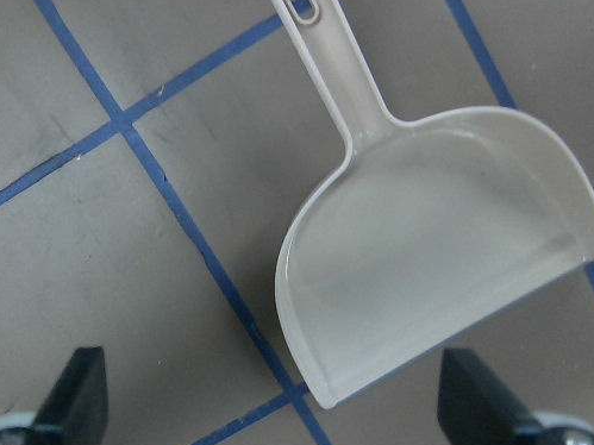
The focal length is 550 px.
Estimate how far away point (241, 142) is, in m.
0.396
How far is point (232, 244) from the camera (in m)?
0.405
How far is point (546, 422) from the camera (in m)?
0.103
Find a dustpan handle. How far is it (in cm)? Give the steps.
Location: (317, 26)
Edges: (300, 54), (351, 31)
Size in the image = sqrt((351 - 300)^2 + (54 - 31)^2) = 56 px
Real size ≈ 3.9 cm
Distance from the camera = focal length * real size / size in the image = 550 * 3.9 / 56 = 38.3 cm
